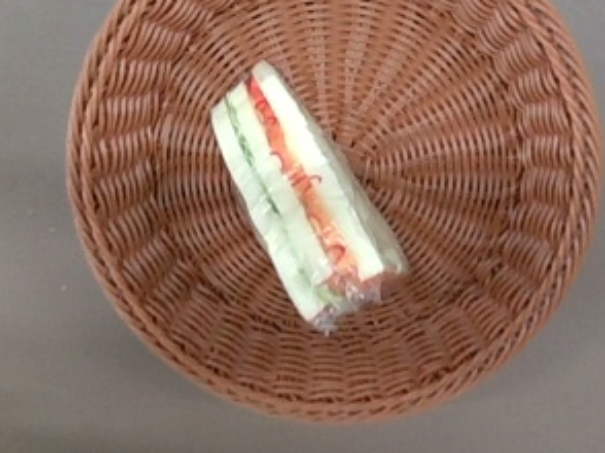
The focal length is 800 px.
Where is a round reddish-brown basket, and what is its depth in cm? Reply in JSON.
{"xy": [424, 50], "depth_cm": 45.6}
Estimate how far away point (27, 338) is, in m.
0.53
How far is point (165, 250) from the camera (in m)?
0.49
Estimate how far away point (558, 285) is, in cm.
45.3
